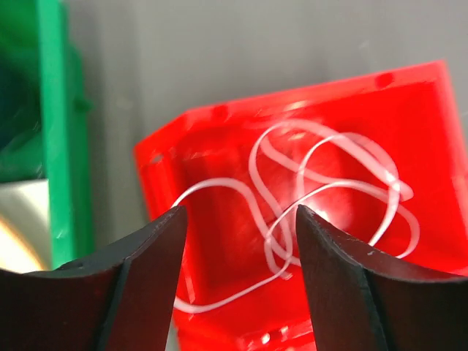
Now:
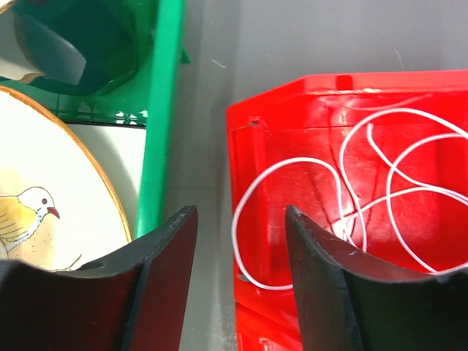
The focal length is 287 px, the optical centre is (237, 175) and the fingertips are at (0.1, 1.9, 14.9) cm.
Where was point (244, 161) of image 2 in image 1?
[157, 194]
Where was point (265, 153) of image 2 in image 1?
[174, 183]
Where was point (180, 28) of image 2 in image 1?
[66, 79]
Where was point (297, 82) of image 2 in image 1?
[179, 119]
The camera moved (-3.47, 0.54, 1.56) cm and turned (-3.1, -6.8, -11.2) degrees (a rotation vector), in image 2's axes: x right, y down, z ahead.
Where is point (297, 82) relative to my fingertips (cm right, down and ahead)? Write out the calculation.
Same point in image 1: (179, 119)
Lens distortion: small
Corrected for the turn = (179, 119) rotated by (3.1, 6.8, 11.2) degrees = (226, 97)
Disparity in x = 226 − 297 = -71 px
Pixels from centre = 226 − 237 = -11 px
Depth = (focal length × move right − pixels from centre × move ahead) / disparity = (287 × (-3.47) − (-11) × 1.56) / (-71) = (-995.89 − (-17.16)) / (-71) = -978.73 / (-71) = 13.8 cm
Right of the camera = (x − centre x) × depth / focal length = (297 − 237) × 13.8 / 287 = 2.9 cm
Down from the camera = (y − centre y) × depth / focal length = (82 − 175) × 13.8 / 287 = -4.5 cm
Offset = (right, down, depth) − fingertips = (2.9, -4.5, 13.8) − (0.1, 1.9, 14.9) = (2.8, -6.4, -1.1) cm
Between the fingers? no
